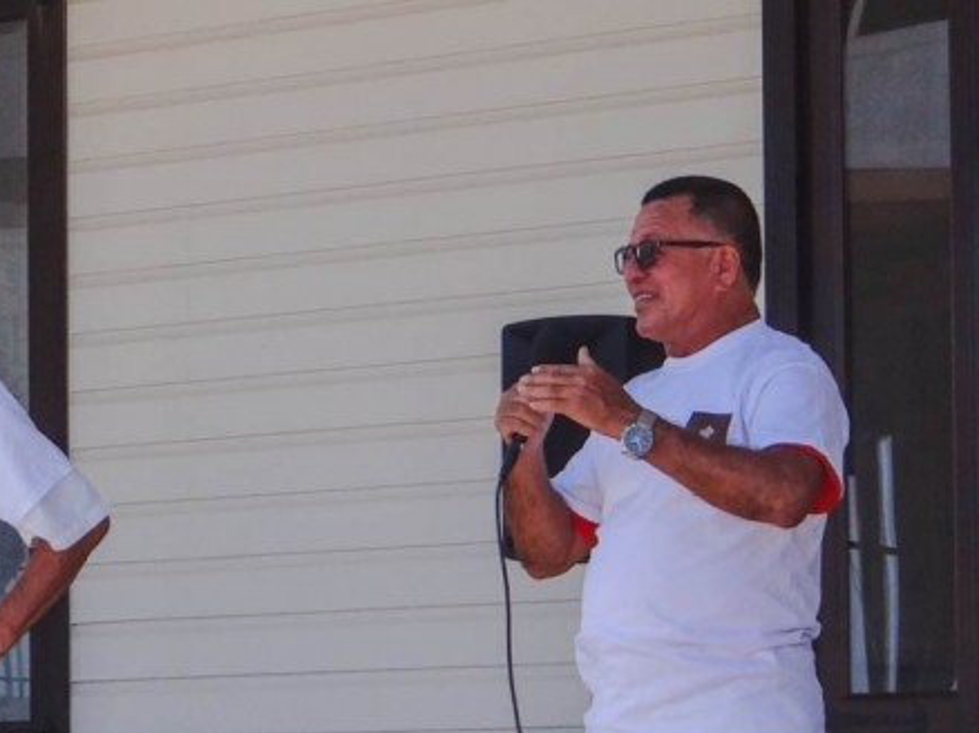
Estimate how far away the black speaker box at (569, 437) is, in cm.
762.4
